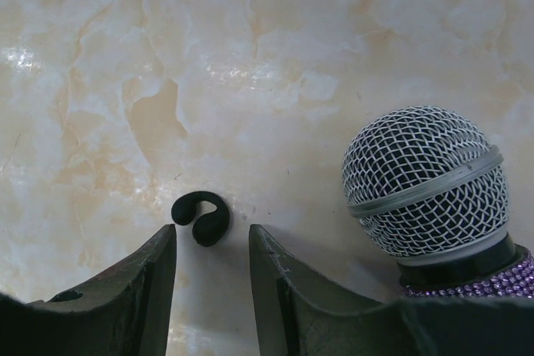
Operator: What's the straight-line gap from fingertip to the purple glitter microphone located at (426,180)? Report lengths in centimetres. Roughly is fine.
Robot: 9cm
Operator: depth of the black earbud
Report lengths in centimetres. Roughly is fine.
Robot: 15cm
